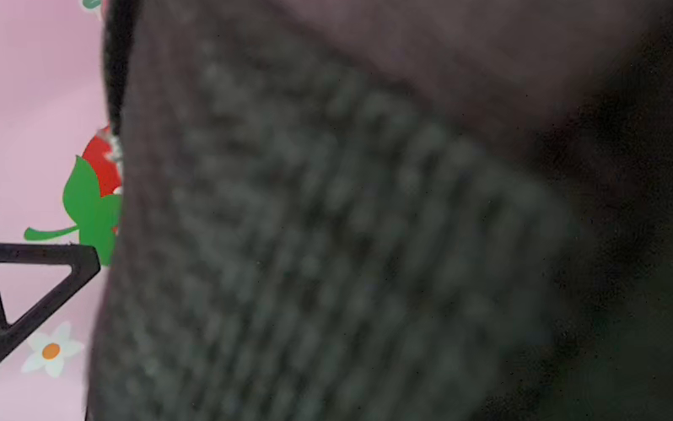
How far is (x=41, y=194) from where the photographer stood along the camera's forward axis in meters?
0.522

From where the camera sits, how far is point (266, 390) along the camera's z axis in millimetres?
68

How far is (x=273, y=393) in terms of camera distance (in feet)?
0.222

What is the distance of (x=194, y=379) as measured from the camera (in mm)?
71
